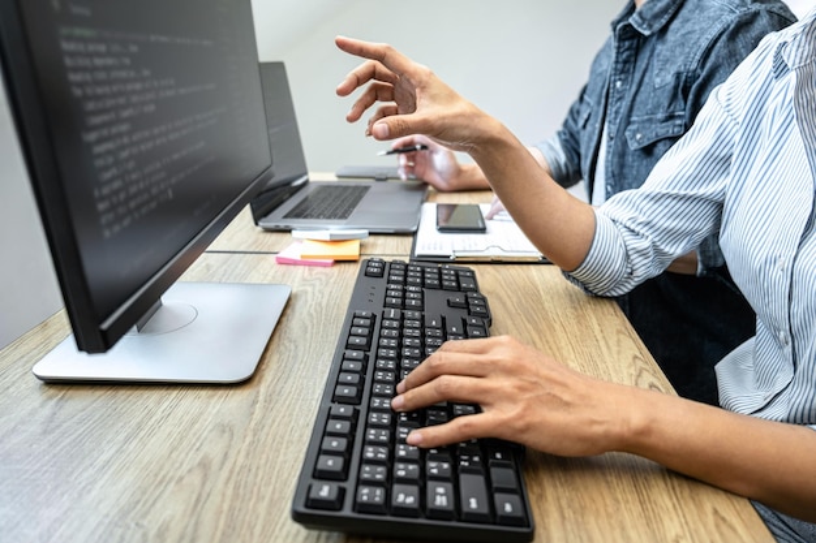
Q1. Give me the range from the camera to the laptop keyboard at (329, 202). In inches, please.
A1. 44.4 inches

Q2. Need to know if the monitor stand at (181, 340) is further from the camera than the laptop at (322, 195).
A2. Nope

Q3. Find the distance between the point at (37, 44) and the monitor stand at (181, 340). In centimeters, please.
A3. 30.1 centimeters

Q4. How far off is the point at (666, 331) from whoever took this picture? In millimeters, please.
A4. 1060 millimeters

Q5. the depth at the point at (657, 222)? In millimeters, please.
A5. 854 millimeters

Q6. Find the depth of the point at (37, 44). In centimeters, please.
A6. 49.2 centimeters

